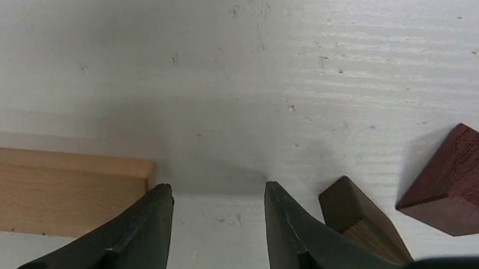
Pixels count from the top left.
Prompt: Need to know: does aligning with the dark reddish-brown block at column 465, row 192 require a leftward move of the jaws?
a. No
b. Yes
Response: a

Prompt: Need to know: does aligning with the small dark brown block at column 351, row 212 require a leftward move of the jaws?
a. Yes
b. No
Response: b

